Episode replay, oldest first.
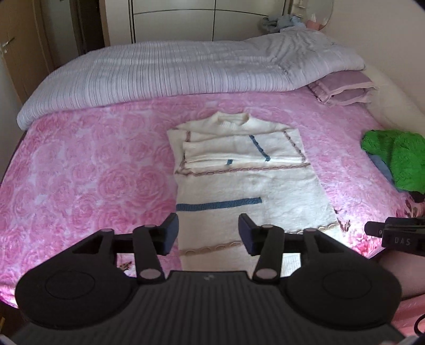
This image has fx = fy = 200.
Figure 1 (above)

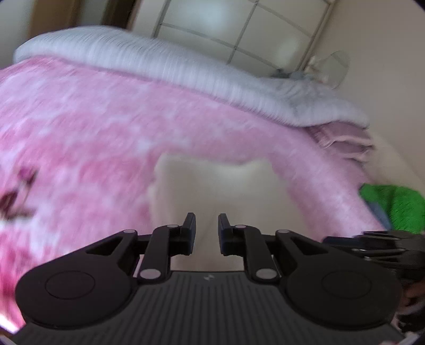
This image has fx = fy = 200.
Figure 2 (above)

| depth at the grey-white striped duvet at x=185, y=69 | 71.5 cm. |
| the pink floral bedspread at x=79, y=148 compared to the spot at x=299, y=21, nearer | The pink floral bedspread at x=79, y=148. |
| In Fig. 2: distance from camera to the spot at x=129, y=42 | 70.1 cm. |
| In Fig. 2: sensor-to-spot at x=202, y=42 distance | 182.5 cm. |
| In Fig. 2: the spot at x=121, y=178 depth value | 29.2 cm. |
